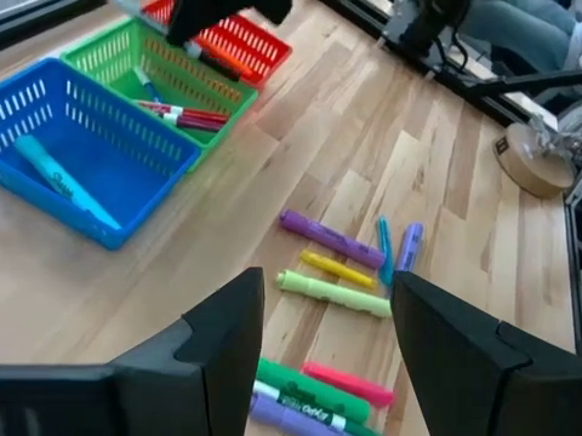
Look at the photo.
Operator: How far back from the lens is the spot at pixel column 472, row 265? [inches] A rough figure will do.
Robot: about 19 in
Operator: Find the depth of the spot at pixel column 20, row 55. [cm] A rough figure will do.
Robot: about 40 cm
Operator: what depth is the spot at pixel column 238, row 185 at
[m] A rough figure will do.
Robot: about 0.42 m
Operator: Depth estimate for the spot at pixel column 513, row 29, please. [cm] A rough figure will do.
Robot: about 178 cm
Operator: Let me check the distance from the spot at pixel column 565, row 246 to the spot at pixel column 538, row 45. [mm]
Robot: about 1616 mm
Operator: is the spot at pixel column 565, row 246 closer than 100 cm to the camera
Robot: yes
